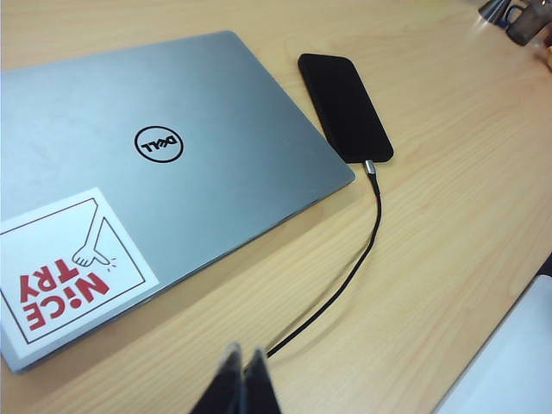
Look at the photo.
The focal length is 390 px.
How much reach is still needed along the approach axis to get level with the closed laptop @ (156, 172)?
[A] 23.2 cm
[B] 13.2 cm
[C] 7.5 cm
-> A
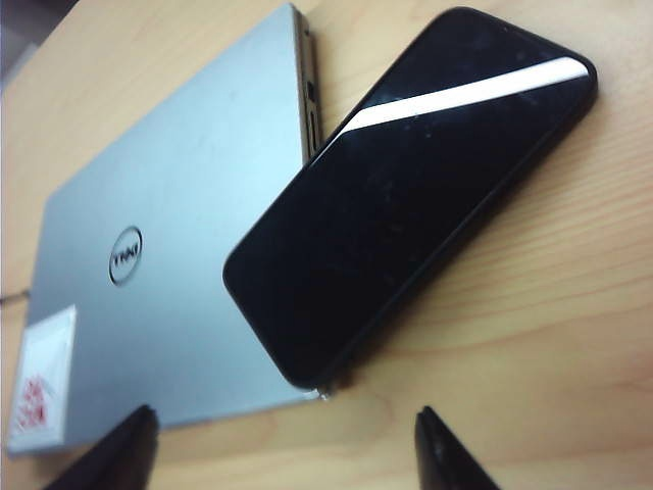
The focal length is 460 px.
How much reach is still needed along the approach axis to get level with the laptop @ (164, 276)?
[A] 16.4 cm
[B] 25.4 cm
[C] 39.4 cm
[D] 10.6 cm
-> A
